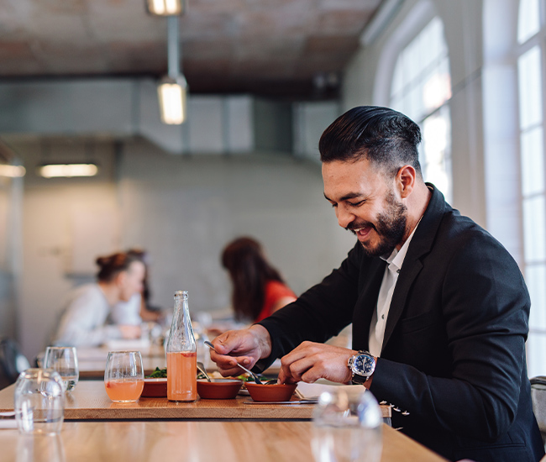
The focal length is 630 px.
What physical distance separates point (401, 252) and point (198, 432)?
0.80m

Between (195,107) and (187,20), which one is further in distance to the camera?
(195,107)

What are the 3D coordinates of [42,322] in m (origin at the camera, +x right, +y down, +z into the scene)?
(-2.69, 1.07, 7.39)

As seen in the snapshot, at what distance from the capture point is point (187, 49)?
6082mm

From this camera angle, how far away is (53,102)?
21.6 feet

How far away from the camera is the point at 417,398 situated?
1.35 metres

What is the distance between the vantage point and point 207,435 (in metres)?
1.16

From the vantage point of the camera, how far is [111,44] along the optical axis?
232 inches

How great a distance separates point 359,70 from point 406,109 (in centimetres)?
113

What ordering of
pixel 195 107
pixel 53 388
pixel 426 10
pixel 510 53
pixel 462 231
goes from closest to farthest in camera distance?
pixel 53 388 < pixel 462 231 < pixel 510 53 < pixel 426 10 < pixel 195 107

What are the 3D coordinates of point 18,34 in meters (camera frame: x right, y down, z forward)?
(-2.22, -1.72, 5.55)

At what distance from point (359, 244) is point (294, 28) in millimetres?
4048

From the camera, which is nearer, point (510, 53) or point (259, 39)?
point (510, 53)

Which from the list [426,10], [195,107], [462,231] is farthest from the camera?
[195,107]

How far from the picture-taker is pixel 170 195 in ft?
24.5

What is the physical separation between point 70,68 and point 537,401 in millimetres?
5994

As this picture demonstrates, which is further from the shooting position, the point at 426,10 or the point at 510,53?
the point at 426,10

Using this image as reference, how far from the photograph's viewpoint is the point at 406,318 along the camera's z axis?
1.57 metres

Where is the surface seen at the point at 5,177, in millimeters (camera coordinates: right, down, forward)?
(-2880, -574, 6832)

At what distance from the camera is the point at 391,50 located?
5492 millimetres

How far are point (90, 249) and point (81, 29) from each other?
2.73 m

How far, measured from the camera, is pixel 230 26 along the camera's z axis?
5.52m

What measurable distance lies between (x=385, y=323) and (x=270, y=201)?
18.9 feet
